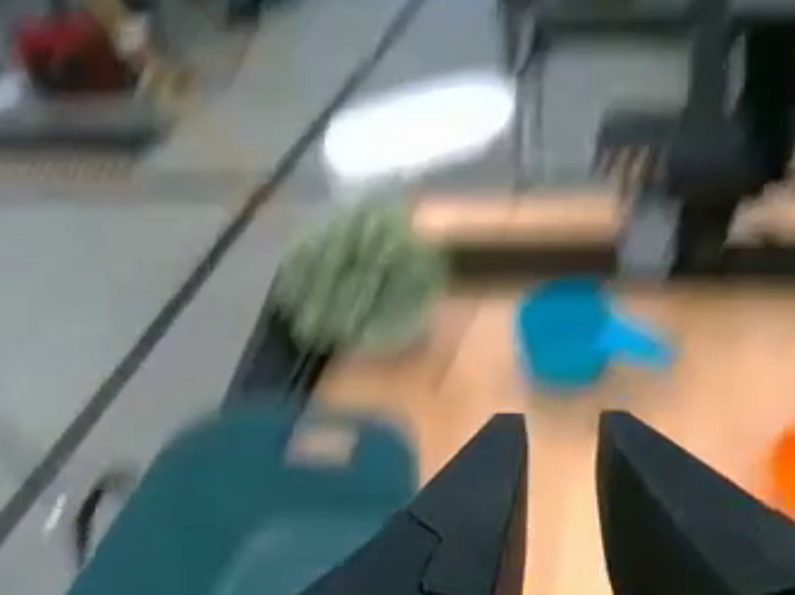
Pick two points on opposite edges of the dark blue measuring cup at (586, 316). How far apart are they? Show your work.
True span ≈ 9.3 cm
Opposite edges: (577, 279), (601, 375)
Span in pixels = √((601 − 577)² + (375 − 279)²) = 99 px
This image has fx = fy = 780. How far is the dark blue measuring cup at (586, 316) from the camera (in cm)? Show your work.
Depth = focal length × true span ÷ span in pixels = 780 × 9.3 ÷ 99 = 73.3 cm
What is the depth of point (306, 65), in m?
3.931
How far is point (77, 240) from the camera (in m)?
2.874
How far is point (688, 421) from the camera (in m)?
0.643
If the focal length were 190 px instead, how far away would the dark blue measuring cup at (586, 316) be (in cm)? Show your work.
Depth = focal length × true span ÷ span in pixels = 190 × 9.3 ÷ 99 = 17.8 cm
